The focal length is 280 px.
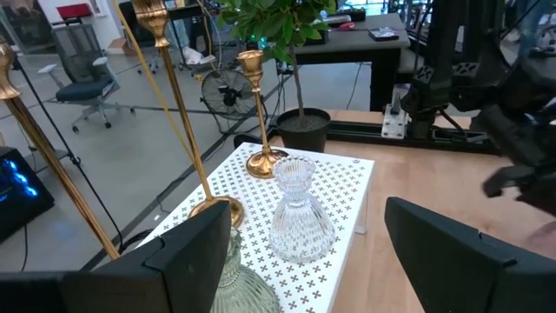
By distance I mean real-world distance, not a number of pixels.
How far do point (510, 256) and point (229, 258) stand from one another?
146 mm

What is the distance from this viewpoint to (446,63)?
532 millimetres

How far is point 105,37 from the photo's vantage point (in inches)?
199.42

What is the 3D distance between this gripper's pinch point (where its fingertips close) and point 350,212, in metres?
0.222

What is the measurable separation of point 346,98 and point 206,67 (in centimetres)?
253.5

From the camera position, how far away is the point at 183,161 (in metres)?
2.360

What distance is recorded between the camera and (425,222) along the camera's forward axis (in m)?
0.081

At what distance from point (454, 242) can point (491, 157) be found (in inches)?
25.49

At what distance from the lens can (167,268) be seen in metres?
0.060

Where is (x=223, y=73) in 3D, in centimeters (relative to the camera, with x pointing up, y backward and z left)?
(81.7, -267.2, 54.0)

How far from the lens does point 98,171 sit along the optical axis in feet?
7.726

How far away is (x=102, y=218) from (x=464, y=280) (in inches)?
86.40

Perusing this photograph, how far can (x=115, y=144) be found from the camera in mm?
2737

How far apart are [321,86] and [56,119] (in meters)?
3.198

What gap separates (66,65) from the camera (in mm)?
3131

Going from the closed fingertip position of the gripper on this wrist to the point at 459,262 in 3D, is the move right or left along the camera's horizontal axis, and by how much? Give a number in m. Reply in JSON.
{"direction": "right", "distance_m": 0.034}

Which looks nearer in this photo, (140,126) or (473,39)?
(473,39)

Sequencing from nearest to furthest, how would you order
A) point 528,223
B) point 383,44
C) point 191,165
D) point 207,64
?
1. point 528,223
2. point 383,44
3. point 191,165
4. point 207,64

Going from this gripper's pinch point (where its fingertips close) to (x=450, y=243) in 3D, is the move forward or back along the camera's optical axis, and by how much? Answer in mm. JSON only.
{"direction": "back", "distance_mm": 39}

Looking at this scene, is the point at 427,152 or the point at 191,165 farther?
the point at 191,165

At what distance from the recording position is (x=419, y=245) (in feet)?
0.276

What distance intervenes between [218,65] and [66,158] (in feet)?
8.044

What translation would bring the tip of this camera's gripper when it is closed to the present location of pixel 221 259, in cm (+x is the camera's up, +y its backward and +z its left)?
(-1.4, 1.6, 3.0)

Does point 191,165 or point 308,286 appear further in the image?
point 191,165

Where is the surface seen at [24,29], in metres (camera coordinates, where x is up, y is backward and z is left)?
(2.037, -4.365, 4.000)

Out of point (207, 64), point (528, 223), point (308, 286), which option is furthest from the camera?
point (207, 64)

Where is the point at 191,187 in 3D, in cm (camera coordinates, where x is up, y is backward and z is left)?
(-20.4, -204.9, 64.8)
